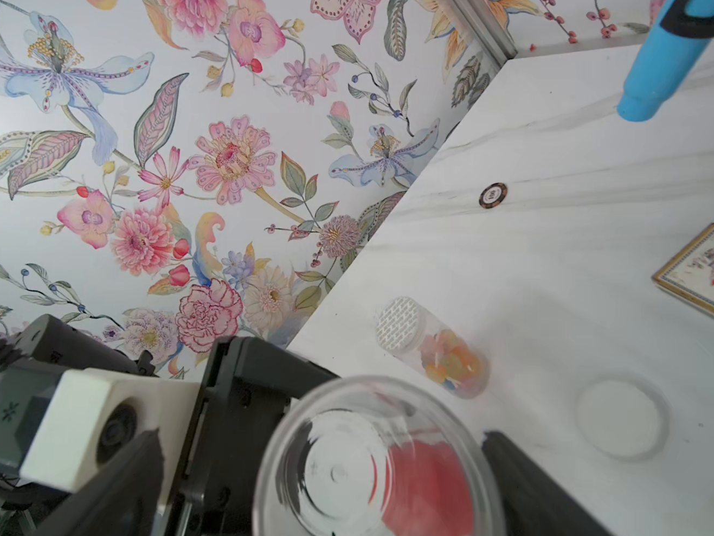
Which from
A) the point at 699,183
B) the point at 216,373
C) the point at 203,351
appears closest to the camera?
the point at 216,373

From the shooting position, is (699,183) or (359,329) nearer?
(699,183)

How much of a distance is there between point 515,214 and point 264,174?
0.431 metres

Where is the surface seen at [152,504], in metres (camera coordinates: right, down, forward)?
(-0.052, 0.055, 0.089)

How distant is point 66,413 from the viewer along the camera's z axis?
9.8 centimetres

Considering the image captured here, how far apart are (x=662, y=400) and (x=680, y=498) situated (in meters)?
0.060

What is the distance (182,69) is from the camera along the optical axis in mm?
559

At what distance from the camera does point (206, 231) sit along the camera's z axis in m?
0.670

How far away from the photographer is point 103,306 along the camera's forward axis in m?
0.651

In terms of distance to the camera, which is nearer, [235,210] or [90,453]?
[90,453]

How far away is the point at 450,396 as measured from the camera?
16.80 inches

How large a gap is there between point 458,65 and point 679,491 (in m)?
0.681

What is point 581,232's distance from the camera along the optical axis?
0.415 meters

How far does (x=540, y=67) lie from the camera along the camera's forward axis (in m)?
0.605

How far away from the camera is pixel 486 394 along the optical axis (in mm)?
400

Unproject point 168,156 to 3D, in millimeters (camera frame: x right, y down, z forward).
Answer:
(-332, -182, 598)

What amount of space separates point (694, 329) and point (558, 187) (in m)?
0.207
